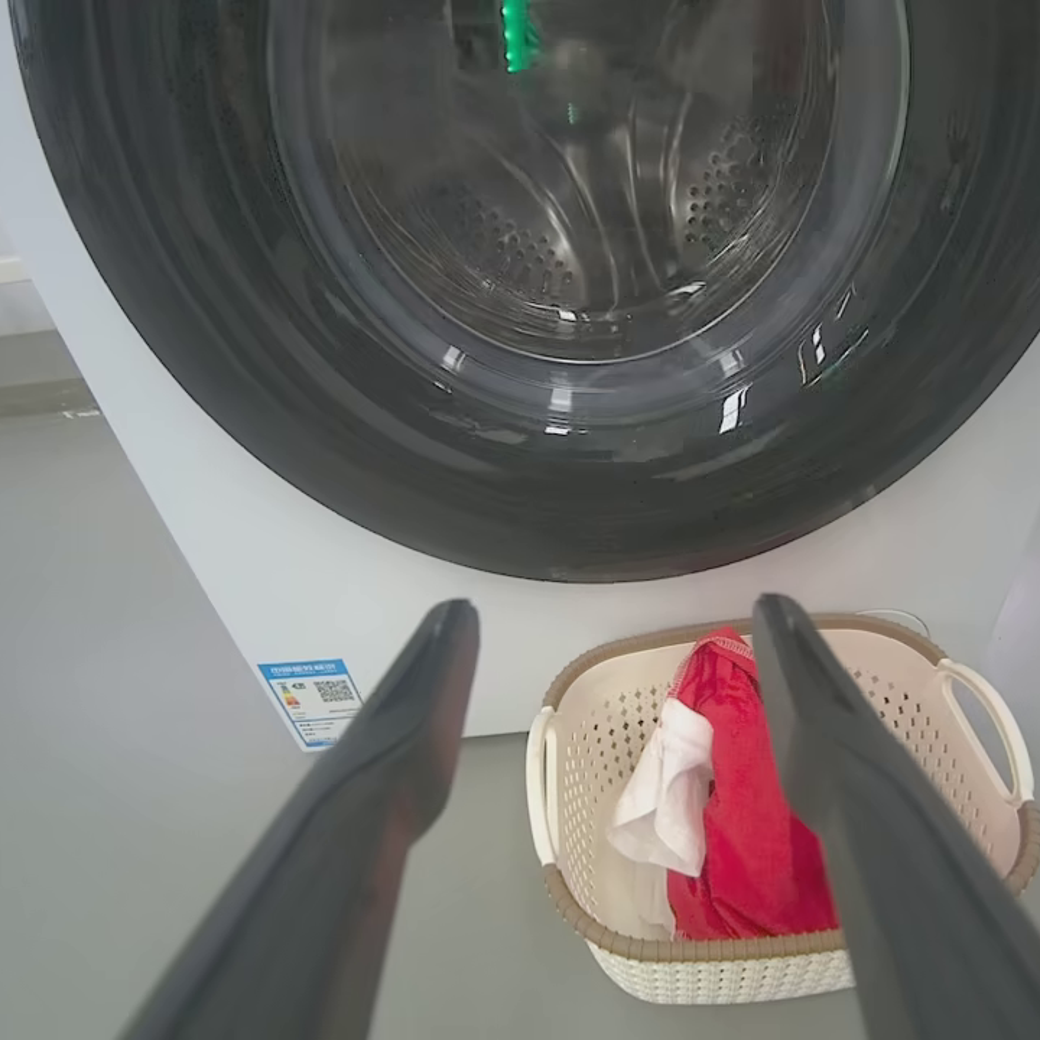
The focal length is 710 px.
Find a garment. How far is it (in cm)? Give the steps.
Position in the image: (655, 832)
Opposite edges: (613, 813), (702, 821)
Size in pixels = √((702 - 613)² + (821 - 813)²) = 89 px
Real size ≈ 5.8 cm
Distance = focal length × real size / size in pixels = 710 × 5.8 / 89 = 46.3 cm
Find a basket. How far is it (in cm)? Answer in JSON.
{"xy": [597, 717], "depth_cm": 52.3}
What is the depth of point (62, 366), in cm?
119.6
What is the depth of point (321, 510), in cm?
45.8
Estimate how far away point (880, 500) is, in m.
0.476
